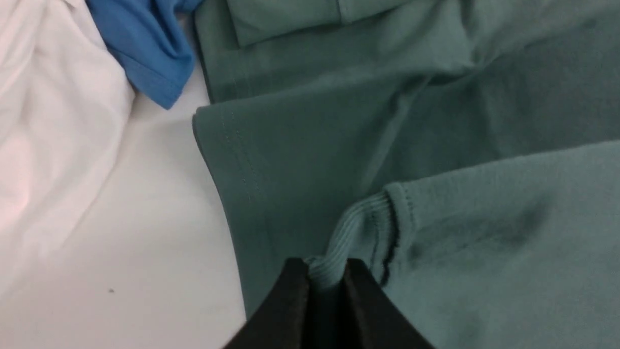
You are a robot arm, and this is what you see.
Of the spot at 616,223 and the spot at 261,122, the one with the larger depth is the spot at 261,122.
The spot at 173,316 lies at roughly 25.2 centimeters from the camera.
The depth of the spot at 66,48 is 23.3 centimeters.
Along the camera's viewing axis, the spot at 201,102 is 25.7 centimeters out.
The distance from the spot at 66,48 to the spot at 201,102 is 7.0 centimeters.
